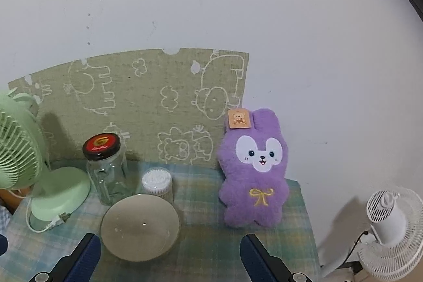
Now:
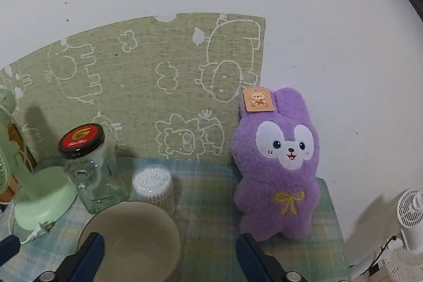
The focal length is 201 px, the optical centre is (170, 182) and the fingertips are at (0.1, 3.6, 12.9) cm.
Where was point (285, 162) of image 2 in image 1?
[257, 166]
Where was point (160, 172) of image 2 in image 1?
[162, 173]
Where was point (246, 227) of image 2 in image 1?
[229, 216]
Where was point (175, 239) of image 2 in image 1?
[174, 224]
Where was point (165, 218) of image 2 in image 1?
[168, 208]
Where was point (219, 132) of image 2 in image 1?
[209, 142]
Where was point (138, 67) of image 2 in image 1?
[147, 88]
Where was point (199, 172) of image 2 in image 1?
[192, 174]
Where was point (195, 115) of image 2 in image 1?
[190, 129]
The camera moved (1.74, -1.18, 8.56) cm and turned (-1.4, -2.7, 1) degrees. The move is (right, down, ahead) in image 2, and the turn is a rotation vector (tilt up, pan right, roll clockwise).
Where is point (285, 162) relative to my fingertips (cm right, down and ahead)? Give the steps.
Same point in image 1: (257, 166)
Lens distortion: too large to triangulate
Depth by eye ~ 21.8 cm
Right of the camera ~ 14.2 cm
Down from the camera ~ -2.4 cm
From the fingertips = (right, down, depth) - fingertips = (14.2, -2.4, 21.8) - (0.1, 3.6, 12.9) = (14.1, -6.0, 8.9) cm
Between the fingers? no
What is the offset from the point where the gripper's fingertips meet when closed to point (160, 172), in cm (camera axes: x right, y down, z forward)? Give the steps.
Same point in image 1: (162, 173)
Lens distortion: too large to triangulate
Depth by eye ~ 28.5 cm
Right of the camera = (x - centre x) * depth / focal length = (160 - 170) * 28.5 / 201 = -1.4 cm
Down from the camera = (y - centre y) * depth / focal length = (172 - 182) * 28.5 / 201 = -1.4 cm
From the fingertips = (right, down, depth) - fingertips = (-1.4, -1.4, 28.5) - (0.1, 3.6, 12.9) = (-1.5, -5.0, 15.6) cm
Between the fingers? no
